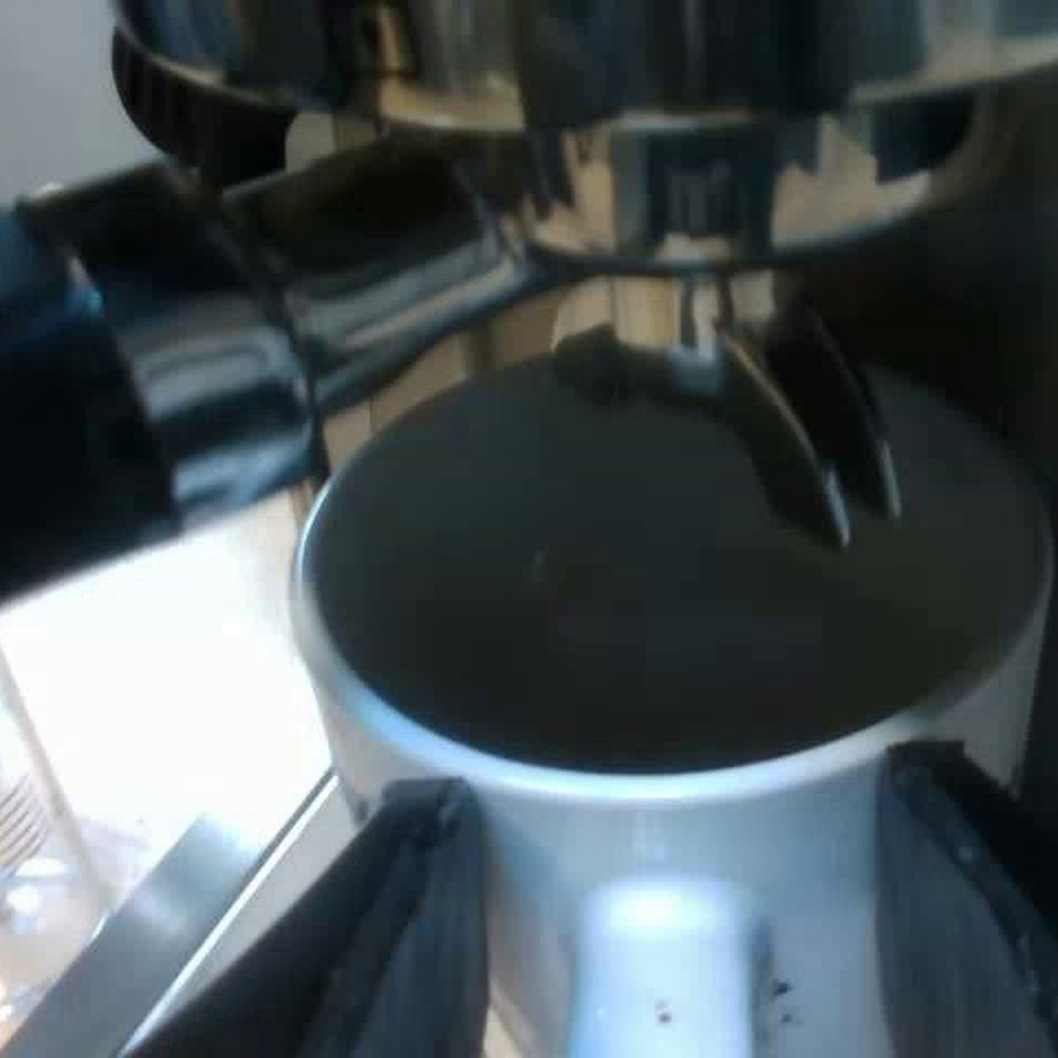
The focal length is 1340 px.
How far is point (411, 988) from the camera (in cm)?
9.4
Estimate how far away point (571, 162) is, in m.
0.098
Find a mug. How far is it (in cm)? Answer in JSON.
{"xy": [697, 836], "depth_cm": 11.3}
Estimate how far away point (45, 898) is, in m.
0.271
